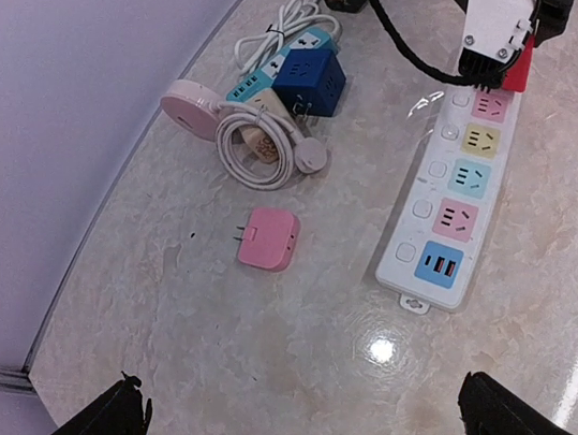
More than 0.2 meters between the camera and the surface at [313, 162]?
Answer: yes
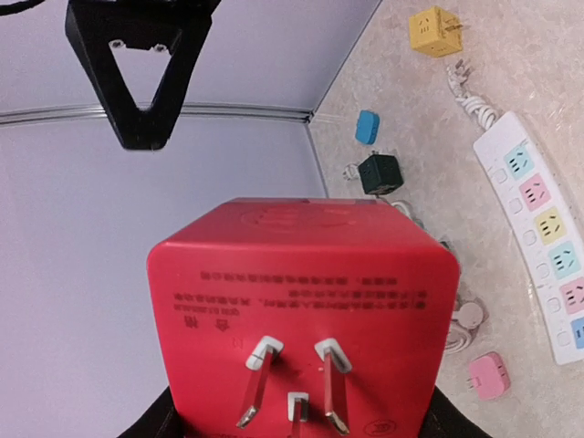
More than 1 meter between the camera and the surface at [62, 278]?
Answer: no
